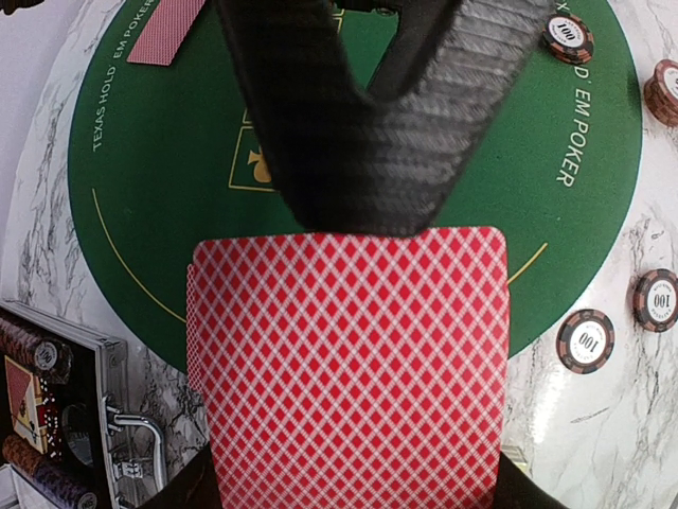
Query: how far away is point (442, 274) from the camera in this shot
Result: 2.5 inches
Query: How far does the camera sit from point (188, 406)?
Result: 8.9 inches
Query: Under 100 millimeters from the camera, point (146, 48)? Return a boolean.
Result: false
